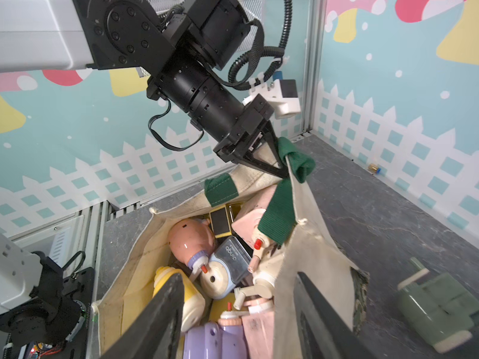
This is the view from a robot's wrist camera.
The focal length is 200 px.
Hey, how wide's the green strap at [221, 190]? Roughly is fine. 0.04 metres
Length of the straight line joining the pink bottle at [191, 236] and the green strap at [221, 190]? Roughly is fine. 0.11 metres
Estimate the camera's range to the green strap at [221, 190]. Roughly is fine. 0.25 metres
